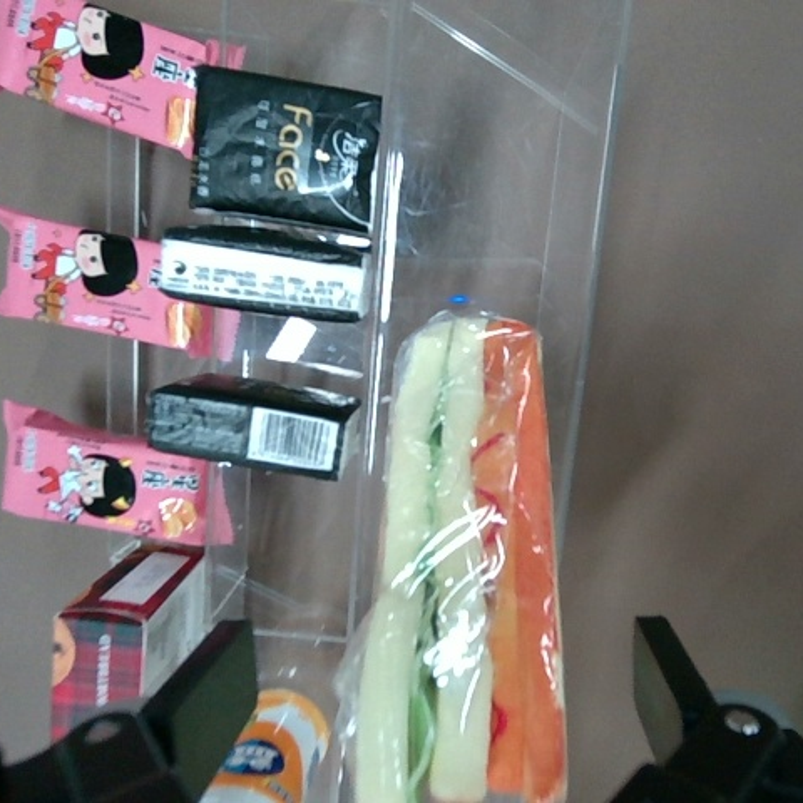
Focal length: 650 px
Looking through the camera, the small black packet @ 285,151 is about 24 cm away.
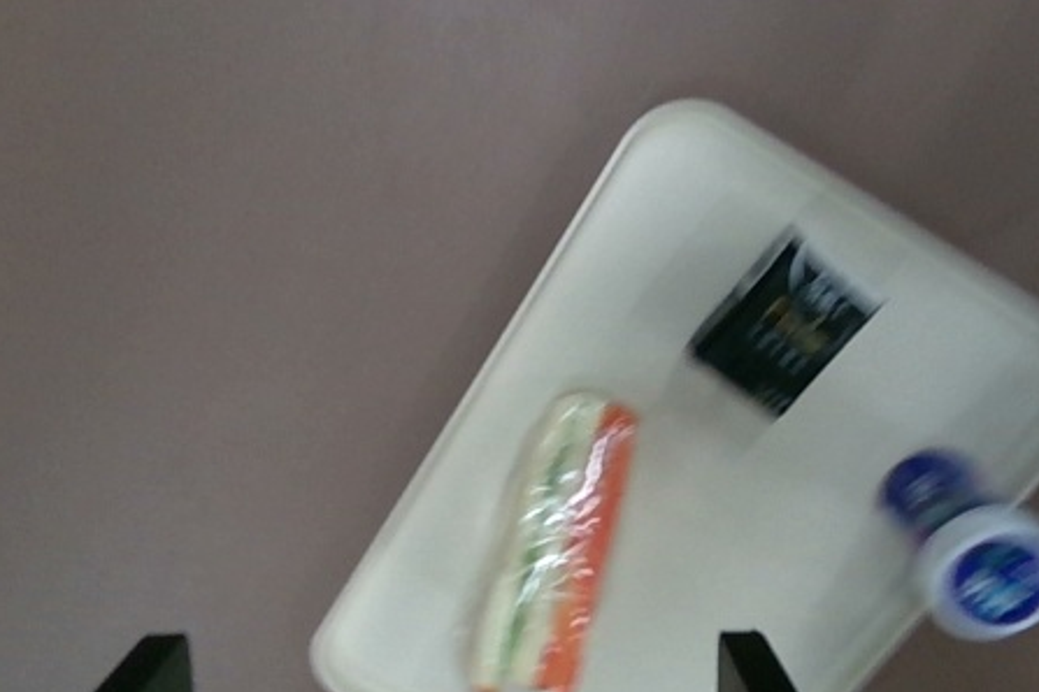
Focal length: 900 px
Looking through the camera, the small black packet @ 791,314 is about 40 cm away.
